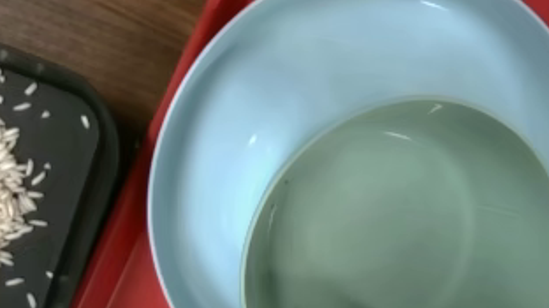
point <405, 268> distance from viewpoint:
240 mm
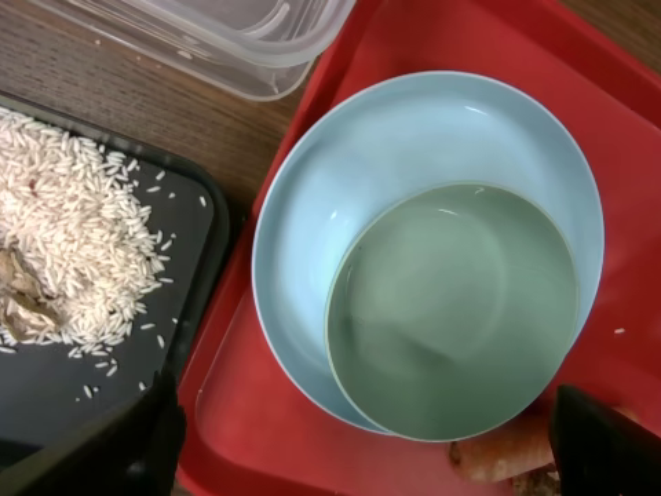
point <474, 313> distance from viewpoint:
240 mm
